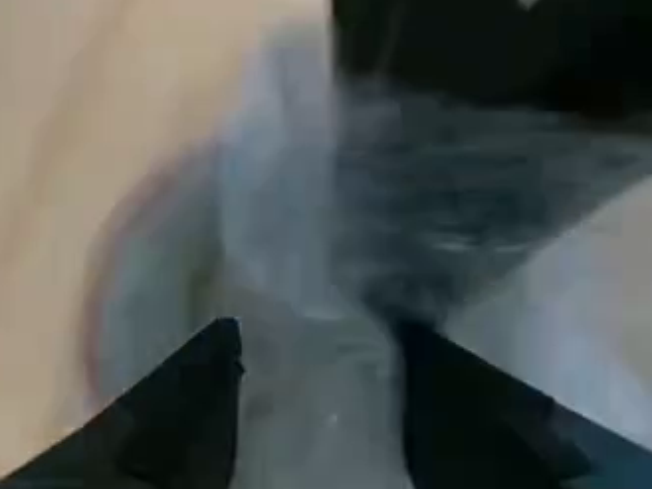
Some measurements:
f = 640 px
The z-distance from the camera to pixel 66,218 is 21.5 cm.
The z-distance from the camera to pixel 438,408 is 8.7 cm.
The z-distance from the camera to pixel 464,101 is 7.9 cm.
